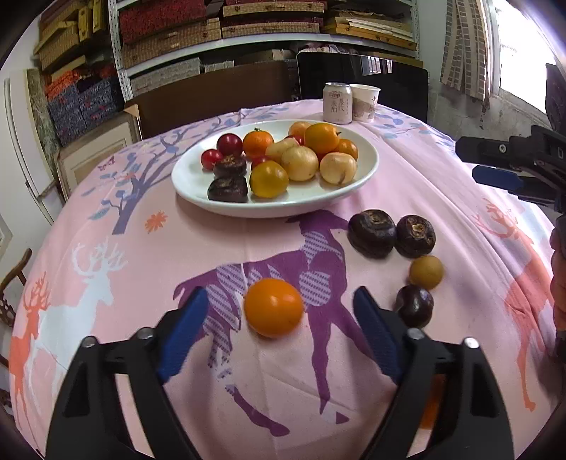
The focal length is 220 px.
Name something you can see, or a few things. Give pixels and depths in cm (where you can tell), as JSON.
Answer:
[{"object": "paper cup", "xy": [365, 102], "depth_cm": 38.4}, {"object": "small yellow fruit", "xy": [426, 271], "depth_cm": 13.0}, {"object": "white plate", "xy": [368, 166]}, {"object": "drink can", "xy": [338, 102], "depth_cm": 38.0}, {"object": "loose orange", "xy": [274, 307], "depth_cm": 11.6}, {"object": "dark plum", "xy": [413, 306], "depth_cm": 11.3}]

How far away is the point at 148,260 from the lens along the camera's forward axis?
18.4 cm

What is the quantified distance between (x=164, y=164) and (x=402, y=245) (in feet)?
1.234

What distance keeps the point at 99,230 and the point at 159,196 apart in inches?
4.08

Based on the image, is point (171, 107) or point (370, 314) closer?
point (370, 314)

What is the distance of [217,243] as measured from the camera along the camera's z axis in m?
0.194

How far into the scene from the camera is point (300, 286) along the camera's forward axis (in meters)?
0.157

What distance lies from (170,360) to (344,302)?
11.9cm

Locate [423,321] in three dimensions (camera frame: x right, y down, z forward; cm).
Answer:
(9.3, 5.7, 10.9)

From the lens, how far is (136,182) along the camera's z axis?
0.306m

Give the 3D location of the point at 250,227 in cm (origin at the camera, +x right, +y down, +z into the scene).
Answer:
(-2.8, -0.5, 20.5)

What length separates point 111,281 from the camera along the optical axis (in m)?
0.167

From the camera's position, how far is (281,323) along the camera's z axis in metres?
0.115

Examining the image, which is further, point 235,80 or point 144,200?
point 235,80

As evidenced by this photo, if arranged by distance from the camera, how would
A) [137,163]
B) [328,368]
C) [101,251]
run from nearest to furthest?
1. [328,368]
2. [101,251]
3. [137,163]

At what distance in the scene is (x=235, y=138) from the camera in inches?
11.15

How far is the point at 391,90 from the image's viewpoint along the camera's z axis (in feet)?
3.290

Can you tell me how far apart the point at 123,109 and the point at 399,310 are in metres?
1.387
